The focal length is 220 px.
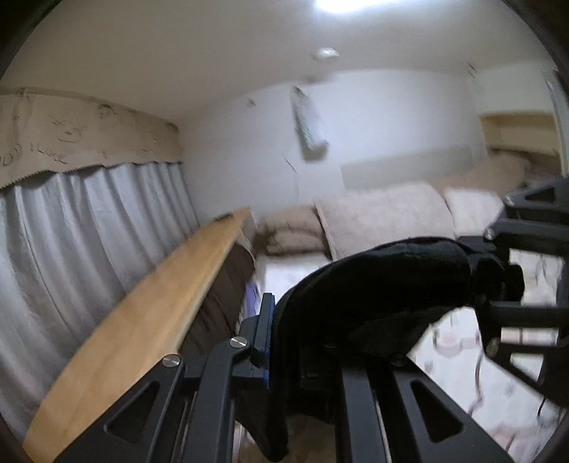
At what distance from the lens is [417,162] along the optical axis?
1.180 metres

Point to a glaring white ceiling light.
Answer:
[336,4]

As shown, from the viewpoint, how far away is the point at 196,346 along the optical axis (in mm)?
370

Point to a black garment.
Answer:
(373, 285)

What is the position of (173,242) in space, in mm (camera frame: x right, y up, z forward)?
(-490, 5, 903)

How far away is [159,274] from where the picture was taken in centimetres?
59.2

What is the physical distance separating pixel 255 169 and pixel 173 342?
1077 mm

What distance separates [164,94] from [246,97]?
510 mm

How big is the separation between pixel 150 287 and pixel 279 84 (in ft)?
3.937

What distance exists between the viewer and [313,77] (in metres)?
1.006

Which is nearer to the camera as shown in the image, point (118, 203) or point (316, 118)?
point (118, 203)

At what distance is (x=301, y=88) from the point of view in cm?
103.1

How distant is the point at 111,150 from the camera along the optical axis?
21.22 inches

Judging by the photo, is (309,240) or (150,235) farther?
(309,240)

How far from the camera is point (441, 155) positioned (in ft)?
3.804

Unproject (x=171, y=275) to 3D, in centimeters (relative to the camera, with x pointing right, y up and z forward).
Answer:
(-30.3, -8.9, 54.3)

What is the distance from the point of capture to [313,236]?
3.155ft

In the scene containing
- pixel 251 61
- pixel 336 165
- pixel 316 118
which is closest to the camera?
pixel 251 61

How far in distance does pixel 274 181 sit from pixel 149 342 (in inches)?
42.84
